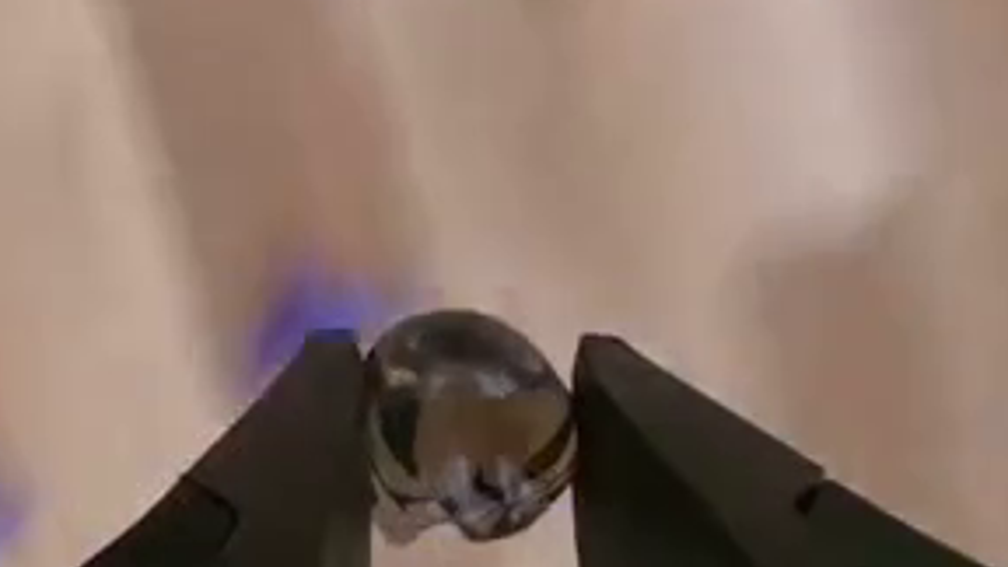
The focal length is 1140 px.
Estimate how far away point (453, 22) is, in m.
0.210
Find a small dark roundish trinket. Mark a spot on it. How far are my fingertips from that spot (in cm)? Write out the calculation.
Where the fingertips would meet: pixel (491, 380), depth ≈ 10.9 cm
Small dark roundish trinket: pixel (474, 435), depth ≈ 9.9 cm
Ahead = object depth − fingertip depth = 9.9 − 10.9 = -1.0 cm
Right of the fingertips ≈ -0.2 cm
Down from the fingertips ≈ 0.3 cm
Straight-line distance = √(ahead² + right² + down²) = √((-1.0)² + (-0.2)² + 0.3²) = 1.1 cm
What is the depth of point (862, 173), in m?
0.208
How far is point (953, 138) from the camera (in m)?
0.206
